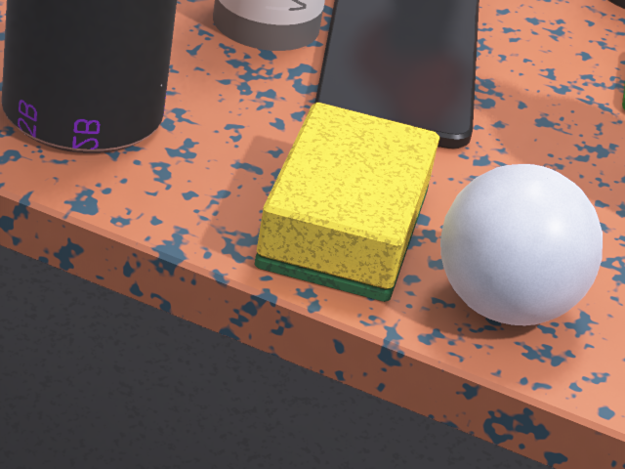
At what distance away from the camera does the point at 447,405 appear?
28.18 inches

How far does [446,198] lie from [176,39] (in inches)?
6.74

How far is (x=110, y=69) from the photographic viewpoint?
762 millimetres

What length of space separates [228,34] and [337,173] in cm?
16.9

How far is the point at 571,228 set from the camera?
69.7 centimetres

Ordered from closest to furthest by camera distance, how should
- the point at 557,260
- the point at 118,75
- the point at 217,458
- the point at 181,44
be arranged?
the point at 557,260
the point at 118,75
the point at 181,44
the point at 217,458

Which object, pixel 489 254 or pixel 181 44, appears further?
pixel 181 44

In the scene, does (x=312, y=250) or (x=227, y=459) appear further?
(x=227, y=459)

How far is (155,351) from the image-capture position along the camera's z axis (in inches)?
80.37

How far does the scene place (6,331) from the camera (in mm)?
2031

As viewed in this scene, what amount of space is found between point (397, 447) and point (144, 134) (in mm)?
1218

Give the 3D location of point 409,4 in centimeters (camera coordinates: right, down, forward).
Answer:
(5.1, -12.1, 93.0)

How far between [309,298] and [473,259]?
0.073m

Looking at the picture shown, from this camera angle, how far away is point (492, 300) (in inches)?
27.74

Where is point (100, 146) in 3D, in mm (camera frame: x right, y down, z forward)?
(-94, -39, 785)

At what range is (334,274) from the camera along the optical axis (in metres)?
0.732

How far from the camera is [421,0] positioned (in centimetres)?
93.6
